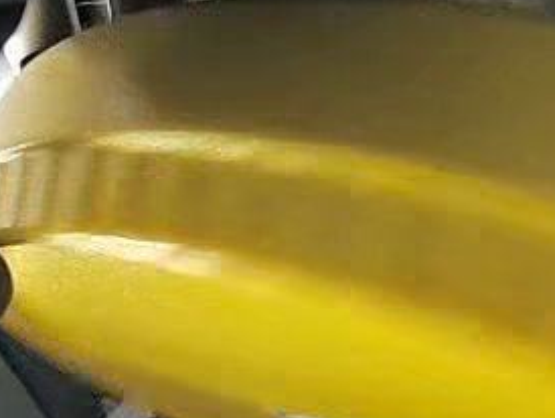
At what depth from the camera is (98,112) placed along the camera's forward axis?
0.087 meters

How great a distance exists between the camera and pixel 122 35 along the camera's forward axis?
9.6 cm

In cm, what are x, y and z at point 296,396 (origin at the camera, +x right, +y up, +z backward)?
(0.5, -5.6, -19.6)

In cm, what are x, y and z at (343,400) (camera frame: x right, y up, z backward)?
(1.8, -5.4, -18.7)

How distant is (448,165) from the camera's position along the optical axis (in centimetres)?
6.7

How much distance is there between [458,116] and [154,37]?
4.6 cm

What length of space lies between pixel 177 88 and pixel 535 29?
0.143 feet

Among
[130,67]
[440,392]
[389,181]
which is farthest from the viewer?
[440,392]

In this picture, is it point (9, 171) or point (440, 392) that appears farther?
point (440, 392)

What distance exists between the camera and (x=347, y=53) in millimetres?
77

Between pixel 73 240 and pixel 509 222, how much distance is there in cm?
5.8

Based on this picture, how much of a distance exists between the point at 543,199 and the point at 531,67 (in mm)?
17

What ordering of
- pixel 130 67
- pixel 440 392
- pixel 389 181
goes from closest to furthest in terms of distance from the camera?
pixel 389 181 → pixel 130 67 → pixel 440 392

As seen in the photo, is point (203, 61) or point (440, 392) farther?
point (440, 392)

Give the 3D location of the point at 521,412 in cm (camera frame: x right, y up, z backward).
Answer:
(5.0, -4.2, -14.4)

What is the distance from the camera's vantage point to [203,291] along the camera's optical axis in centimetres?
15.3

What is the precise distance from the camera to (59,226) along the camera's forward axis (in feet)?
0.296

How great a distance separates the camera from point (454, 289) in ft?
0.235

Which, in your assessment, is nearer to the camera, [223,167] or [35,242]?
[223,167]

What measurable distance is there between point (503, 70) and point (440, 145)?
0.013m

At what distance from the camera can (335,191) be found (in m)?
0.071

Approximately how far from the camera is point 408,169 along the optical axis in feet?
0.223
